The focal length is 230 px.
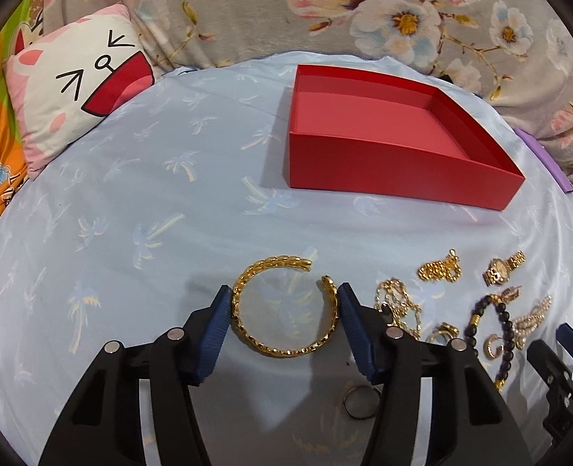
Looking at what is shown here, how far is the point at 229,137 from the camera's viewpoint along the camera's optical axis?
232 mm

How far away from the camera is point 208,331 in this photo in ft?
0.255

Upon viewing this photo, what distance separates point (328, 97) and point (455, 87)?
365mm

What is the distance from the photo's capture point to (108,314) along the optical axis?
11.1cm

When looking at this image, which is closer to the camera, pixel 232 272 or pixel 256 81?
pixel 232 272

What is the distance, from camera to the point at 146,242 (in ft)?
0.481

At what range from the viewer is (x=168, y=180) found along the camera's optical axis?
189 mm

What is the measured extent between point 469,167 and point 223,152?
22.6cm

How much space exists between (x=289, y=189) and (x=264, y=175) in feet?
0.091

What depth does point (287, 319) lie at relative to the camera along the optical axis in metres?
0.118

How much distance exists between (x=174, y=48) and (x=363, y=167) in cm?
56.3

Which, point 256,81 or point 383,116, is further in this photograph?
point 256,81

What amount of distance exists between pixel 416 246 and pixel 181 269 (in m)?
0.159

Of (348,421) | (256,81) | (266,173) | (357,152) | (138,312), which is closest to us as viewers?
(348,421)

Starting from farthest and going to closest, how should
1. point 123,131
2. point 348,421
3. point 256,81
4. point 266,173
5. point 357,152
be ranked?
point 256,81 → point 123,131 → point 266,173 → point 357,152 → point 348,421

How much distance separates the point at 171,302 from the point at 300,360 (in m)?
0.081

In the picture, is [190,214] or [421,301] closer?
[421,301]

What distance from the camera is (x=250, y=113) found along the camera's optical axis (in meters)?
0.268

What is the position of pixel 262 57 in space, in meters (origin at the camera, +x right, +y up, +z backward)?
(-0.056, 0.412, -0.427)

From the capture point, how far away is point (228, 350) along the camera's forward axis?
0.107 m

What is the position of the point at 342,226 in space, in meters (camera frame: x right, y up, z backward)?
(0.039, 0.004, -0.156)

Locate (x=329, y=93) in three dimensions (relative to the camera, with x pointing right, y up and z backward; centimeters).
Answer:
(6.9, 21.8, -31.1)

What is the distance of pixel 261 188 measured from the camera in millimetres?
180
